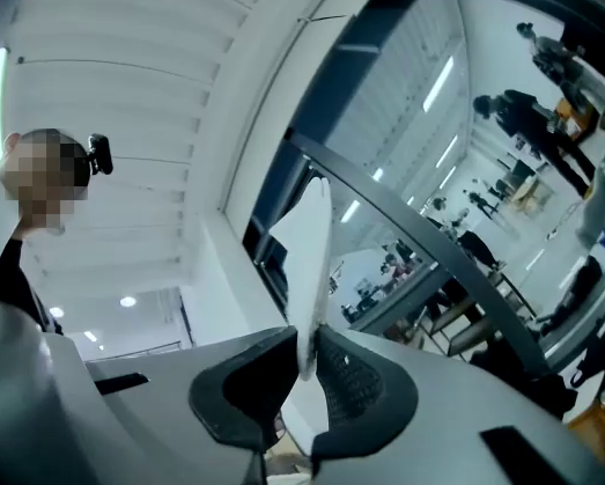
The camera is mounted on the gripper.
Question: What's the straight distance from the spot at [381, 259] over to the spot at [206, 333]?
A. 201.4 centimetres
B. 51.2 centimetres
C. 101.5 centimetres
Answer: A

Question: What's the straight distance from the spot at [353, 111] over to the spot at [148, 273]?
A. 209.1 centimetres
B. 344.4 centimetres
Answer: B

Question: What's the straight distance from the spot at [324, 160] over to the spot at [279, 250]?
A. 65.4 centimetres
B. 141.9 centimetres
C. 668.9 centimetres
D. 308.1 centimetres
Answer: A

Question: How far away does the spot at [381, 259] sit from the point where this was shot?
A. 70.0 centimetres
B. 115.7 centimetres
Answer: A

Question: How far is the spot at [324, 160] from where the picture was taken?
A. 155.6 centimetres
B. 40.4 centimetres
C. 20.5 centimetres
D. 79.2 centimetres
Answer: D

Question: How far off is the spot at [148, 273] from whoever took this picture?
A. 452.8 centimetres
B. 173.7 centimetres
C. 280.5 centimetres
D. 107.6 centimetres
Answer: B

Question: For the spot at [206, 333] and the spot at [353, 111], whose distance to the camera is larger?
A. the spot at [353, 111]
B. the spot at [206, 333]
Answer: A

